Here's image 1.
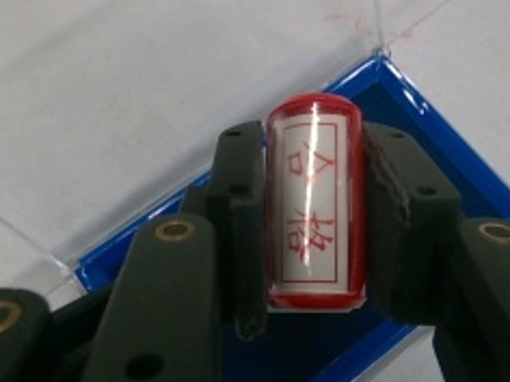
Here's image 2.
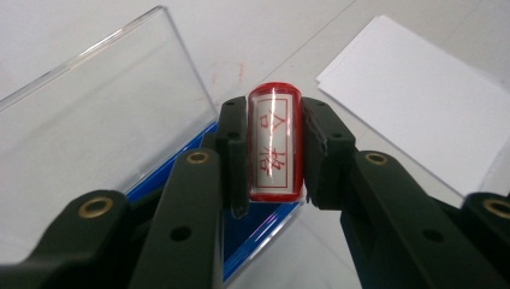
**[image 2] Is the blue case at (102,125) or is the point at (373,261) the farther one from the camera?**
The more distant is the blue case at (102,125).

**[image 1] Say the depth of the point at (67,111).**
Depth: 19.1 centimetres.

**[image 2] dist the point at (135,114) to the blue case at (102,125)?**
Roughly 2.5 centimetres.

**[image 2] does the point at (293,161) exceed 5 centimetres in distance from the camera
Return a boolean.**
True

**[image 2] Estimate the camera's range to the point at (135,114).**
About 20.7 centimetres from the camera.

